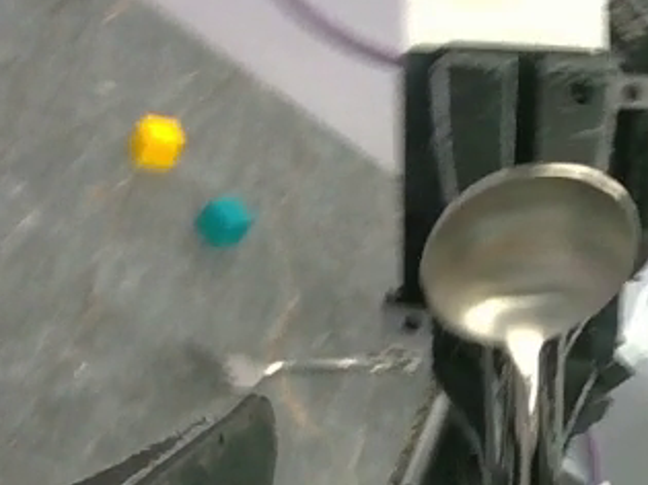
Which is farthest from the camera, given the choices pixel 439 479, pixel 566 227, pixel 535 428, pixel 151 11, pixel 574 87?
pixel 151 11

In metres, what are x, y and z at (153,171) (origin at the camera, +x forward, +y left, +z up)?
(0.695, 0.118, 0.050)

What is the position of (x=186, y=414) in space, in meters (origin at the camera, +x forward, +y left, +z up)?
(0.551, 0.078, -0.102)

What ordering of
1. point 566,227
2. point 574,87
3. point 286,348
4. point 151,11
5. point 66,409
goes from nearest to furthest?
point 566,227, point 574,87, point 66,409, point 286,348, point 151,11

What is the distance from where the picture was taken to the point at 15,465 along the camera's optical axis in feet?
1.58

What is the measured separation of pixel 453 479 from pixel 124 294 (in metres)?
0.24

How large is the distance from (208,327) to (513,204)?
0.45 meters

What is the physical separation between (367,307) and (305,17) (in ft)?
1.00

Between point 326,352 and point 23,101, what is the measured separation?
0.890 ft

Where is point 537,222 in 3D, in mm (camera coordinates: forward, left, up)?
(182, -45, 4)

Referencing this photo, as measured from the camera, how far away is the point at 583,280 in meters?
0.19

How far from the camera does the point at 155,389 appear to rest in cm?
55.4

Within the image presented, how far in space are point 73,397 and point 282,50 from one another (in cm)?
45.0

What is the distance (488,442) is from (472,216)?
0.07 meters

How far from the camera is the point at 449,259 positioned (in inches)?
7.38

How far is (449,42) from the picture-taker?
26.1cm

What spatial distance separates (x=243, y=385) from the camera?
0.59 metres

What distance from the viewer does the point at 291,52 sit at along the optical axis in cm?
87.3

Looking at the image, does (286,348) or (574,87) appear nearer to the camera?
(574,87)

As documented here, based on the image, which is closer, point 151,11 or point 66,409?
point 66,409

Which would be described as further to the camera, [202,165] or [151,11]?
[151,11]

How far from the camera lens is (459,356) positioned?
265 millimetres

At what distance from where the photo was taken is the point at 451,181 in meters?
0.25
